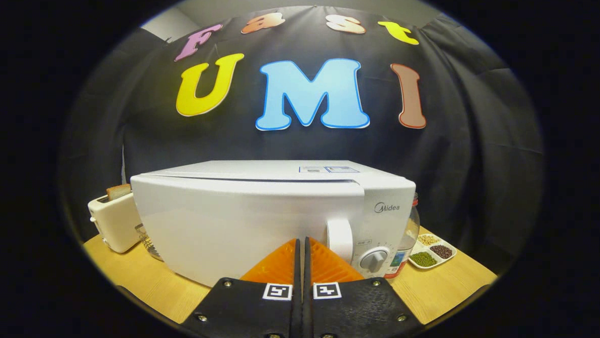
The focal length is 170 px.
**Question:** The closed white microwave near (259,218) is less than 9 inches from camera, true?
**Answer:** yes

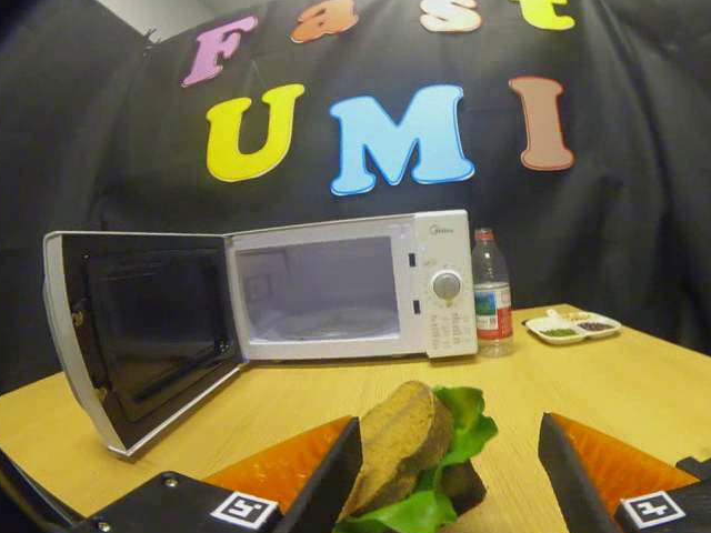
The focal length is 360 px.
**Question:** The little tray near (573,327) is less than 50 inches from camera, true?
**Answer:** yes

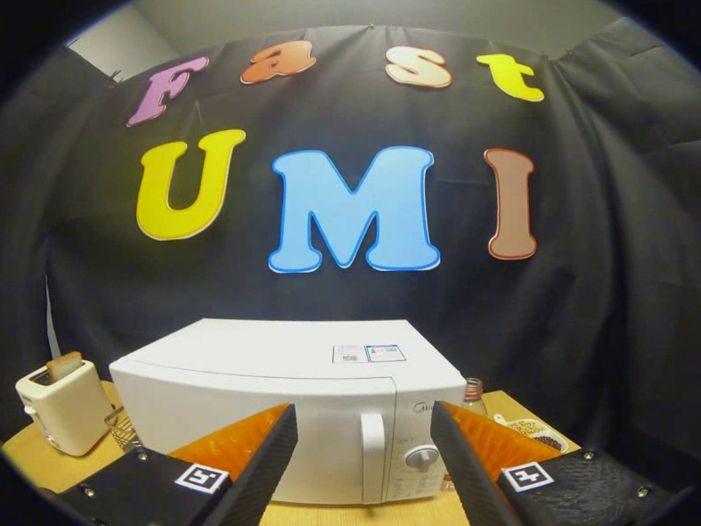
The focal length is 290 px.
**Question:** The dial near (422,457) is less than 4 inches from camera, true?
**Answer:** no

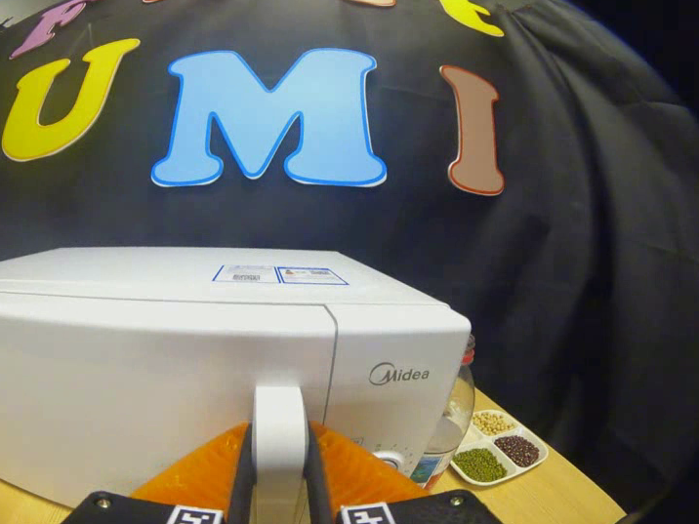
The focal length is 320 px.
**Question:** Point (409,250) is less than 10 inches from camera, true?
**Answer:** no

